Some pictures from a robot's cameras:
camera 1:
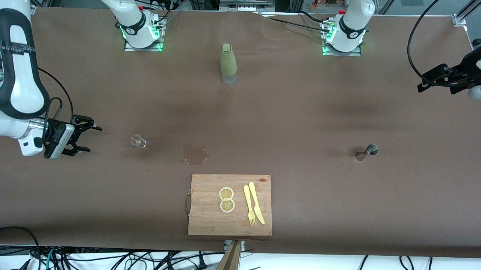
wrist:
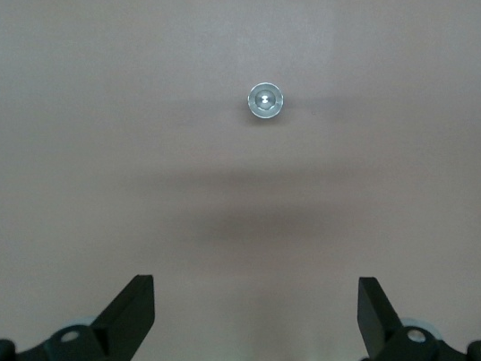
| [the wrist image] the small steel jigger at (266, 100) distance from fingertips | 17.2in |
